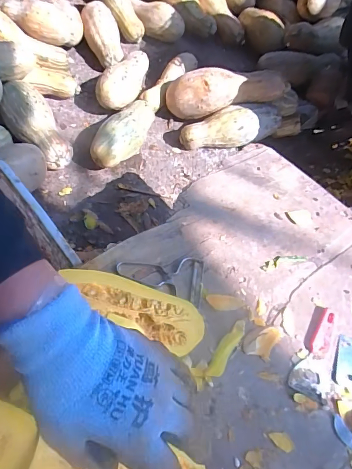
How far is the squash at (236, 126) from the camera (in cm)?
116.3
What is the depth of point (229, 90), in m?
1.117
